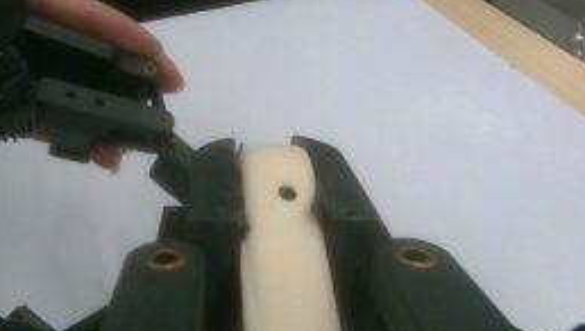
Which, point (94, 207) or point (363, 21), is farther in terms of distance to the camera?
point (363, 21)

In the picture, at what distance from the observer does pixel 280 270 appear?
0.077 meters

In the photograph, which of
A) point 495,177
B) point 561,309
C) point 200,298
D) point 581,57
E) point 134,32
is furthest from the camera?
point 581,57

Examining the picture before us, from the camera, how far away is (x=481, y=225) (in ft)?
1.107

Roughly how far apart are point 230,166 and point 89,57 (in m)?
0.098

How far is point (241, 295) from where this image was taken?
75mm

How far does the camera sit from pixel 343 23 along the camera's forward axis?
19.92 inches

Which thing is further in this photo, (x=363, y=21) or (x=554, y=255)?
(x=363, y=21)

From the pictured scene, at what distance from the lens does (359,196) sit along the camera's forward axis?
86 mm

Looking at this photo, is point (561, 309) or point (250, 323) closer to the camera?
point (250, 323)

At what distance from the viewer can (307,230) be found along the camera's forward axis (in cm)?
8.3

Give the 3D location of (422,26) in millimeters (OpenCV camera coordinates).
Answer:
(128, -141, 513)

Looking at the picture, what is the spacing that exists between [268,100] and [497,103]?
188mm

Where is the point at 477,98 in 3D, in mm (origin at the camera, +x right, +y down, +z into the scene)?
(151, -56, 434)

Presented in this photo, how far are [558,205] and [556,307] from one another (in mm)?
82

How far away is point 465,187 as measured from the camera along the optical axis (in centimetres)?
36.0

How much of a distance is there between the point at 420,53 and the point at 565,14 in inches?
70.75

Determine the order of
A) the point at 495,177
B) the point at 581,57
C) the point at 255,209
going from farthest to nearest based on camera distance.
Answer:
the point at 581,57, the point at 495,177, the point at 255,209

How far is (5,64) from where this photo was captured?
0.146 meters

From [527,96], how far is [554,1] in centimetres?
189.0

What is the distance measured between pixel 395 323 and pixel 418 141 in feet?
1.101

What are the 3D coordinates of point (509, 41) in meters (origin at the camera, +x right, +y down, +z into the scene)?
(0.219, -0.128, 0.539)

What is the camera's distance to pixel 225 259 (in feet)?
0.253
